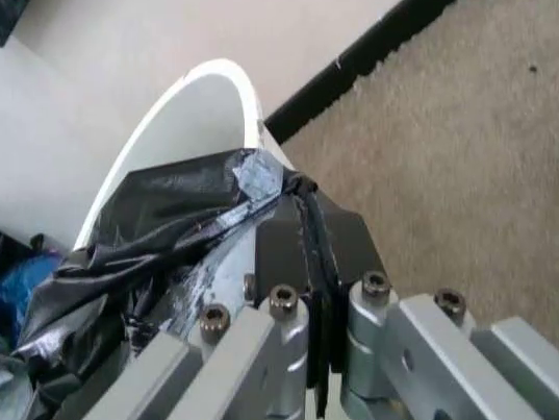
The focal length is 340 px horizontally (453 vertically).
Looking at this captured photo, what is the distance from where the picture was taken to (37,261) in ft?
2.271

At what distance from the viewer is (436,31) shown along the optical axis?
0.517 m

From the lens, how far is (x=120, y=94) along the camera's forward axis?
0.572m

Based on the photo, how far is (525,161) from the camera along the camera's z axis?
0.373 metres

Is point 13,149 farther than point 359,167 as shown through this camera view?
Yes

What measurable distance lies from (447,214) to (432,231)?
0.023 metres

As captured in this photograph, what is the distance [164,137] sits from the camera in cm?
36.2

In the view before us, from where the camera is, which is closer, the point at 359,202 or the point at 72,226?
the point at 359,202

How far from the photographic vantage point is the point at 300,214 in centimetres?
12.8

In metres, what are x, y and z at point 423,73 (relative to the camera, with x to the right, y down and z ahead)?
(0.212, -0.151, 0.505)

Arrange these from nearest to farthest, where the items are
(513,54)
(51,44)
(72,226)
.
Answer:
(513,54) < (51,44) < (72,226)

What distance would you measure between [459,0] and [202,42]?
15.49 inches

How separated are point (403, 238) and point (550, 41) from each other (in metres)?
0.240

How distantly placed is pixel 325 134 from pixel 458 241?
26.7 cm

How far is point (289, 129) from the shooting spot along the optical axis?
63.6 cm

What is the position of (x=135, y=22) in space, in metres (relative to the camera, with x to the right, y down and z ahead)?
(-0.219, -0.215, 0.500)

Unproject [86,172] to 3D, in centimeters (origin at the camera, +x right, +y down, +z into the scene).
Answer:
(-39.5, -5.8, 67.0)

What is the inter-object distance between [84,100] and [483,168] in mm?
612

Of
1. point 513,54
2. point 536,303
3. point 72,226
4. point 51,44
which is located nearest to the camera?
point 536,303

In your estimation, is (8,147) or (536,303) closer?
(536,303)

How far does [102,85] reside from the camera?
55.8 centimetres

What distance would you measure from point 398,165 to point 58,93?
22.13 inches

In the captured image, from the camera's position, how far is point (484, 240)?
37.0 centimetres
